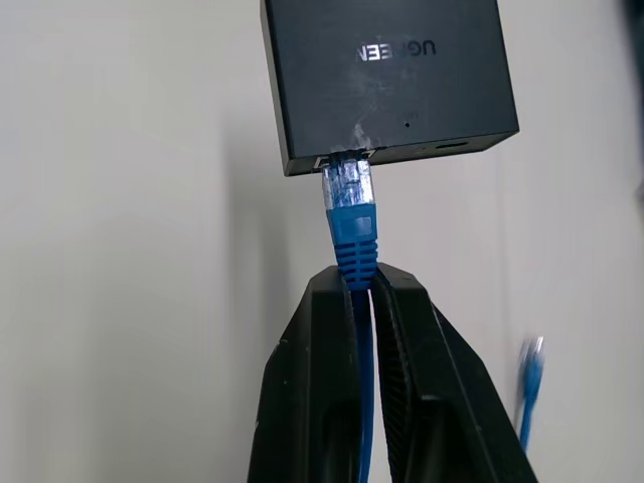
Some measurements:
The distance separating the surface at (293, 19) and the surface at (471, 123) is roughly 0.047 m.
From the surface at (355, 288) to the surface at (279, 381) it is 0.035 m.
The estimated depth of the surface at (279, 381) from the camera is 0.063 m.
The surface at (380, 329) is at a depth of 0.079 m.
Straight-line distance, the surface at (380, 329) to the surface at (263, 399): 0.028 m.
